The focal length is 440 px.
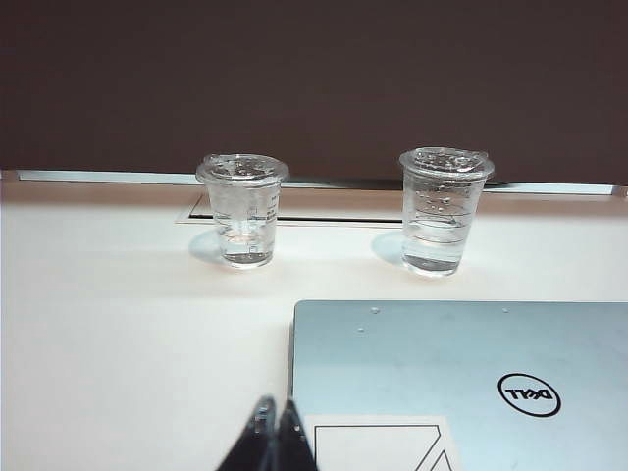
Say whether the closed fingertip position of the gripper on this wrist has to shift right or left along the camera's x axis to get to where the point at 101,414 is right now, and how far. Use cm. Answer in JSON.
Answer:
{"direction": "left", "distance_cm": 14.2}

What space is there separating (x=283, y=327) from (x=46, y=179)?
546 mm

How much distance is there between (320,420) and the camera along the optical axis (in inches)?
11.11

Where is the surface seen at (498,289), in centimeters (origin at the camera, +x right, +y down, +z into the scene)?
(18.5, 5.6, 46.9)

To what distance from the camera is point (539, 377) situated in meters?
0.32

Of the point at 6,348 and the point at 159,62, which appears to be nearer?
the point at 6,348

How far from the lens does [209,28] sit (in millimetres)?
610

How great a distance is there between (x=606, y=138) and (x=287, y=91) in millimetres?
499

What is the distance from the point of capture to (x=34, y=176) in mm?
715

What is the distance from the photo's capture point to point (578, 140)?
69.8 cm

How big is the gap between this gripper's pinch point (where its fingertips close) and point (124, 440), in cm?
24.5

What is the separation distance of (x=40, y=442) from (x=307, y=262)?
0.975 ft

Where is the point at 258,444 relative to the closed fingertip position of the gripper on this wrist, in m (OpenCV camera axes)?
(-0.002, 0.000, -0.013)

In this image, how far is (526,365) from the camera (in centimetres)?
33.6

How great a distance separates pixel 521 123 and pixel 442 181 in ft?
1.09

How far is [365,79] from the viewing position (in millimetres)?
647

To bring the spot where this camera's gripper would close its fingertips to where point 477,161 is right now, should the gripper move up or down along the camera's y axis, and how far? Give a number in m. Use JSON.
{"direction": "up", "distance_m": 0.115}

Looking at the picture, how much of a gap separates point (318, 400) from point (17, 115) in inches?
25.40

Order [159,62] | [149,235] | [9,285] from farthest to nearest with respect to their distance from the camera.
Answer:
[159,62] > [149,235] > [9,285]

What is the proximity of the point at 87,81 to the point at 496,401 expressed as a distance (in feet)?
2.15

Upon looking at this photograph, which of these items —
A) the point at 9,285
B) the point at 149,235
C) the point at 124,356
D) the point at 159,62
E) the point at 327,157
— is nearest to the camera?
the point at 124,356

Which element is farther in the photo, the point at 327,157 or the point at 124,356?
the point at 327,157

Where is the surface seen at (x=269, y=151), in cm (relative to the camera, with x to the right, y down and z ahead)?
(-8.3, -13.4, 69.7)

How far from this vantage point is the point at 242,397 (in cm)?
32.3

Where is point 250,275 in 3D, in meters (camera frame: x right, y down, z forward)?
(-0.078, 0.042, 0.481)

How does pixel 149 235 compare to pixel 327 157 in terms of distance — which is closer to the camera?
pixel 149 235

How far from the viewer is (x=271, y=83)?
647 millimetres
